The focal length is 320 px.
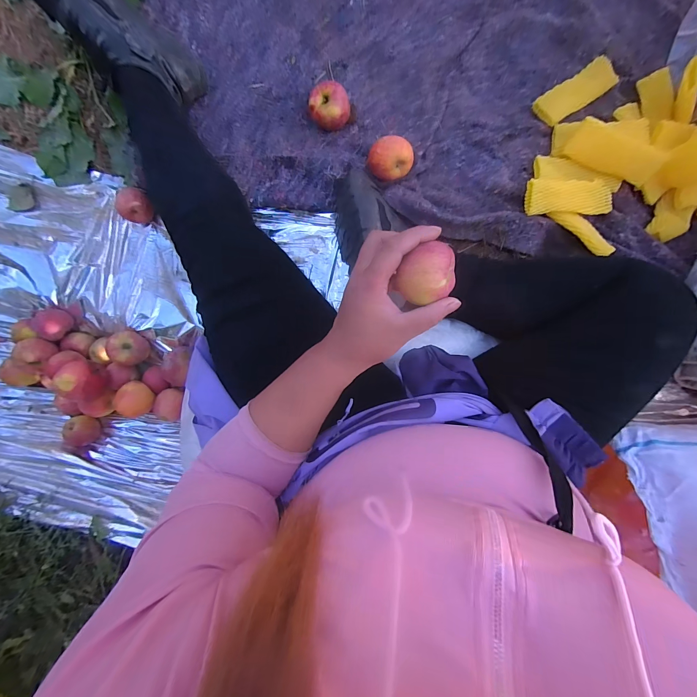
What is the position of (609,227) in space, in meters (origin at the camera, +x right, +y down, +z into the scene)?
(0.506, -0.235, 0.618)

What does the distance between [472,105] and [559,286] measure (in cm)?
42.8

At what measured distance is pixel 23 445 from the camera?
0.691 meters

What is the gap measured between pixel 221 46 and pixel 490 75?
0.551m

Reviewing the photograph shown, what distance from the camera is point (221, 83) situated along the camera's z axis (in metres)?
0.665

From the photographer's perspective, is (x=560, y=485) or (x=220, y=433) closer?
(x=560, y=485)

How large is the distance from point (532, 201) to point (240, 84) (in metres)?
0.629

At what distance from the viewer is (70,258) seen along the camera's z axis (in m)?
0.711

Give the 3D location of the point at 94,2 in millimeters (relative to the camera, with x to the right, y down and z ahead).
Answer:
(-421, -574, 528)

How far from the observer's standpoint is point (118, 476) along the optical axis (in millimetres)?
685

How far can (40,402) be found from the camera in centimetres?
77.9

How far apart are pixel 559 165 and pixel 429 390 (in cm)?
51.5

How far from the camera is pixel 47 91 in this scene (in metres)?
0.689

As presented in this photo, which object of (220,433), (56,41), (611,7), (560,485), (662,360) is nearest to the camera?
(560,485)

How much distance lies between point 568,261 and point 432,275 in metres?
0.321

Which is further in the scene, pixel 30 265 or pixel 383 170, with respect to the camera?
pixel 30 265

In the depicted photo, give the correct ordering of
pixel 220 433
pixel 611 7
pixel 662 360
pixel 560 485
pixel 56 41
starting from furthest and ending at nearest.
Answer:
1. pixel 56 41
2. pixel 611 7
3. pixel 662 360
4. pixel 220 433
5. pixel 560 485

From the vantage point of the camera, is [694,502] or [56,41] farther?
[56,41]

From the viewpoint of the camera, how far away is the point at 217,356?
0.500m

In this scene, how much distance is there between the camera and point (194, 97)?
0.660m

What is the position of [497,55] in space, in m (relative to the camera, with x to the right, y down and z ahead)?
(0.295, -0.579, 0.631)

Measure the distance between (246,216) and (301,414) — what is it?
1.180 ft

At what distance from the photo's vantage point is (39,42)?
0.683 m
